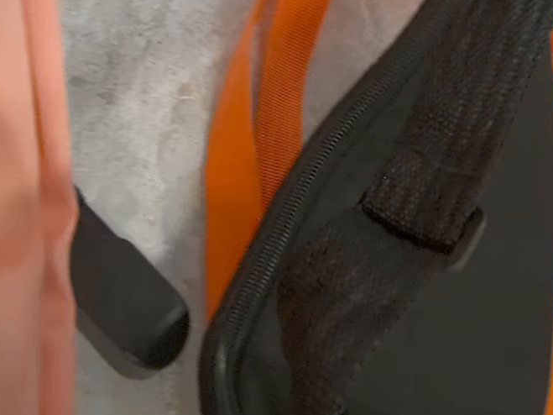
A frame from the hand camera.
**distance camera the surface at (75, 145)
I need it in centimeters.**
Roughly 22.3 centimeters from the viewpoint.

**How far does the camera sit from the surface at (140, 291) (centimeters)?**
About 20.7 centimeters.

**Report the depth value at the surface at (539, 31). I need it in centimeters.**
It's roughly 9.2 centimeters from the lens.

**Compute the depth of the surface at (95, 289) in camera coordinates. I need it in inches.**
Somewhere near 8.0 inches.

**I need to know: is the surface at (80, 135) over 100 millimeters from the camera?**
Yep.

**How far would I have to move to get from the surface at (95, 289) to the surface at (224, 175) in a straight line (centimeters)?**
Close to 6.8 centimeters.

